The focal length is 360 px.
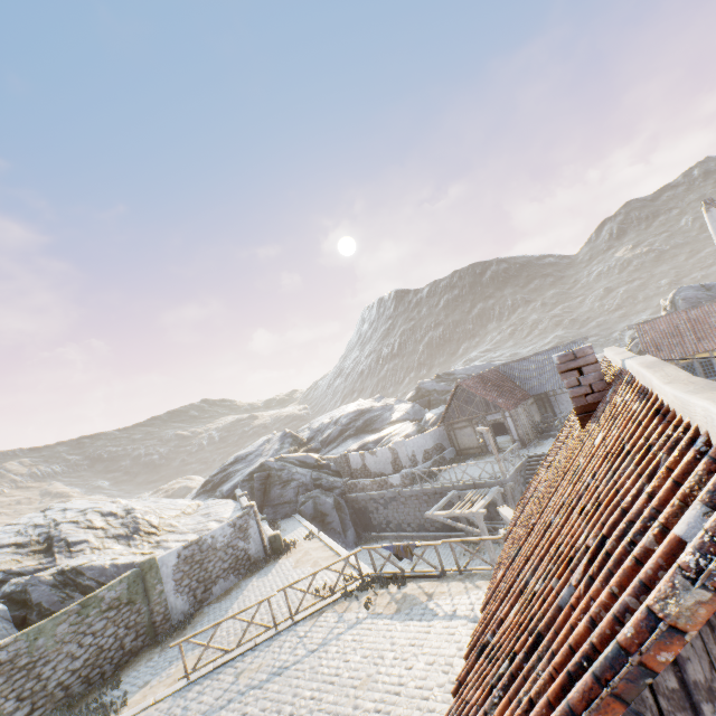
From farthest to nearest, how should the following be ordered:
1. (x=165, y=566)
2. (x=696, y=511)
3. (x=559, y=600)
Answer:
(x=165, y=566)
(x=559, y=600)
(x=696, y=511)

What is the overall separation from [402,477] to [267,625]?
14486 mm

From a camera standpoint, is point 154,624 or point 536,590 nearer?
point 536,590

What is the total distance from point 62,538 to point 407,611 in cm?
2044

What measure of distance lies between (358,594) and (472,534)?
35.5 ft

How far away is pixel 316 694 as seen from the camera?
9156 millimetres

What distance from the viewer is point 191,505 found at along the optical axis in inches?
1216

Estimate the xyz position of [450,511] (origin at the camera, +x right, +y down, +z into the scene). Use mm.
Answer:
(4894, 8157, 18984)

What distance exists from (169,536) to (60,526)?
6.20 meters

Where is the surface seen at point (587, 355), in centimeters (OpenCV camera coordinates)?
(336, -4, 524)

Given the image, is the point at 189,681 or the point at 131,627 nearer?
the point at 189,681

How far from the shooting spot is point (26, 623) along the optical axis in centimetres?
1479

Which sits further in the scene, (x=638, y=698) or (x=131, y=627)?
(x=131, y=627)

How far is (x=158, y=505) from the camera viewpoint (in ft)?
100

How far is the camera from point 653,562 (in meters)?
1.59

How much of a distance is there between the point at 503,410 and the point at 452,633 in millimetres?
18468

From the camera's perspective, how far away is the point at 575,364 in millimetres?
5324

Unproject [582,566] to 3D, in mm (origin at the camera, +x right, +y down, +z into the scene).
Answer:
(1502, 1397, 2396)

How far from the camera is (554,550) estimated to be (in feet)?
10.7

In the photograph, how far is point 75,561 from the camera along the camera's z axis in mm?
17359

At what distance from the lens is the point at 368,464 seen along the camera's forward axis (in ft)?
95.1

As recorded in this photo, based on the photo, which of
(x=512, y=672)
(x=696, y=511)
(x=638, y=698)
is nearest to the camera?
(x=696, y=511)

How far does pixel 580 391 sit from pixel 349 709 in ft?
29.5
